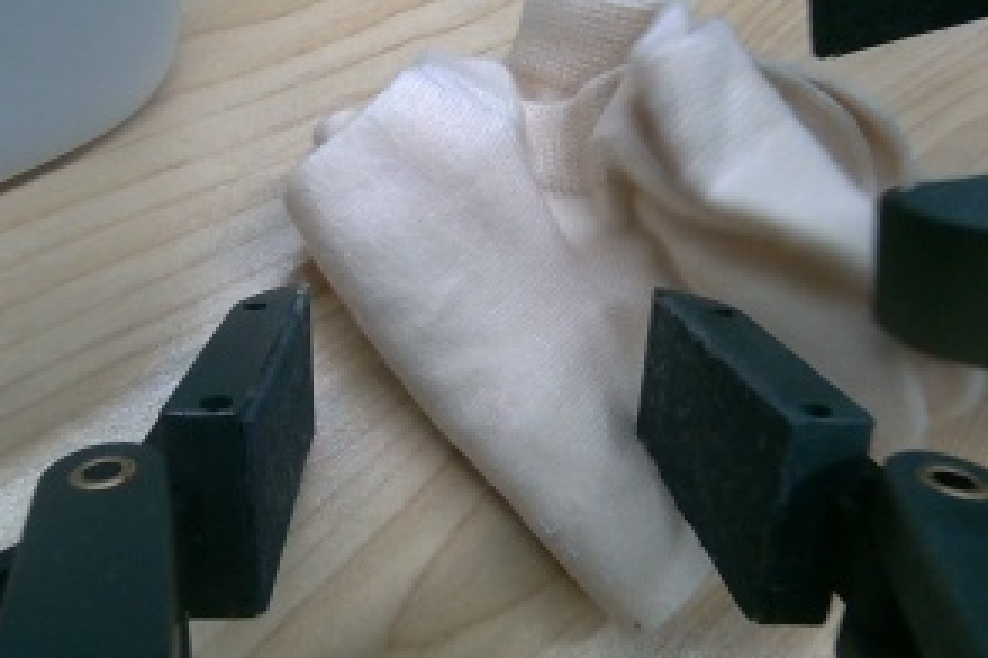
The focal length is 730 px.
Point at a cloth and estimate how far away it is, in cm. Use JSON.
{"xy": [605, 167], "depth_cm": 10.4}
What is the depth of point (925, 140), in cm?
17.9
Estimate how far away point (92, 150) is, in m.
0.129
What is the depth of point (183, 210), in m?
0.127
